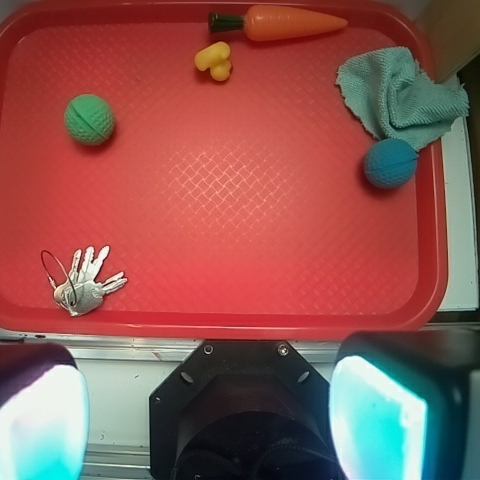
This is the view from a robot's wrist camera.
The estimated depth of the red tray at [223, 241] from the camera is 28.3 centimetres.
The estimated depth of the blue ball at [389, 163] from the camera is 24.6 centimetres.
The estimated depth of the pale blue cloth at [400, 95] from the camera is 27.2 centimetres.
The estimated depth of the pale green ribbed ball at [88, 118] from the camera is 25.8 centimetres.
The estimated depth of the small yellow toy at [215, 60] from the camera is 27.4 centimetres.
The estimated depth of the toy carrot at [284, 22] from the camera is 27.7 centimetres.
